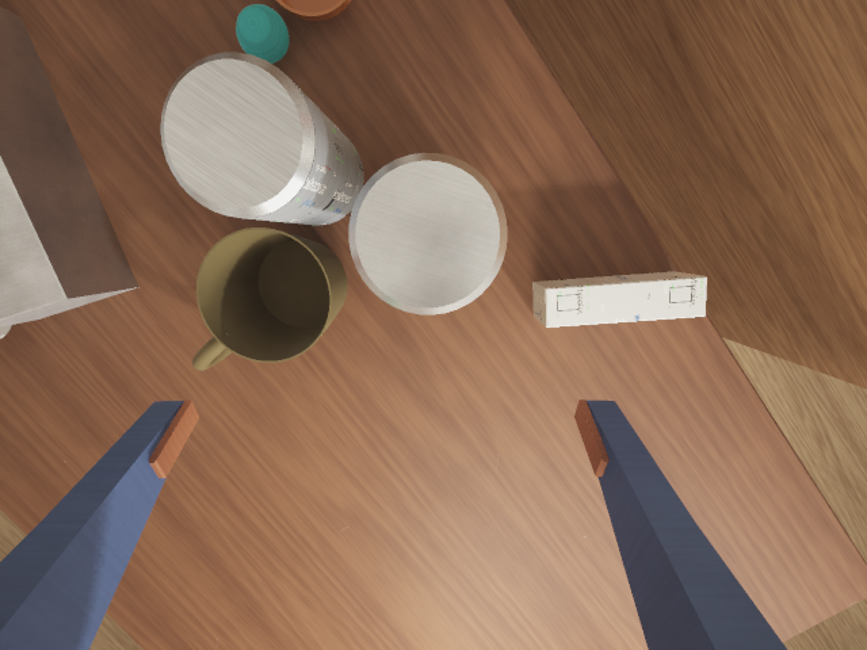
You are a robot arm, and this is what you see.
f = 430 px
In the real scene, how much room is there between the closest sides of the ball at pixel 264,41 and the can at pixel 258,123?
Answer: about 3.7 cm
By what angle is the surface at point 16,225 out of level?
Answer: about 0°
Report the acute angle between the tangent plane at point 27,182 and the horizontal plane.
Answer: about 90°
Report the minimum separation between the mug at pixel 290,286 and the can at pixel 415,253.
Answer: about 2.4 cm
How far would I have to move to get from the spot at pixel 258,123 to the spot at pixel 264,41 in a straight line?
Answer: about 12.1 cm
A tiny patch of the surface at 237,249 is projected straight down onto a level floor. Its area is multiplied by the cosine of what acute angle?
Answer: about 85°
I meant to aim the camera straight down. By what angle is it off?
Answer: about 11°
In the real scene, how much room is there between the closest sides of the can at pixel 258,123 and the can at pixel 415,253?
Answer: about 2.0 cm
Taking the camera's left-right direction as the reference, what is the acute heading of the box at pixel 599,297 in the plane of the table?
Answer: about 4°
